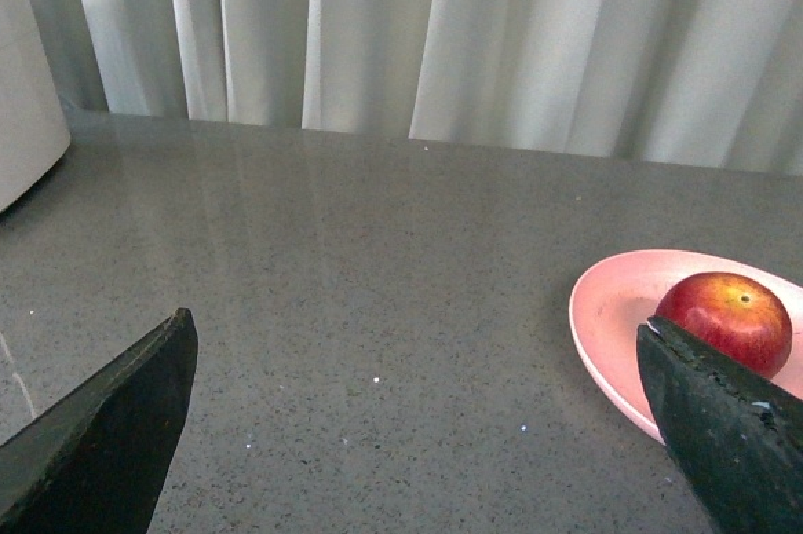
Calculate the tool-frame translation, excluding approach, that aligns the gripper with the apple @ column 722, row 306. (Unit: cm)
It's 23.2 cm to the right and 16.4 cm down.

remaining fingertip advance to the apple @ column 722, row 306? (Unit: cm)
That'd be 20.7 cm.

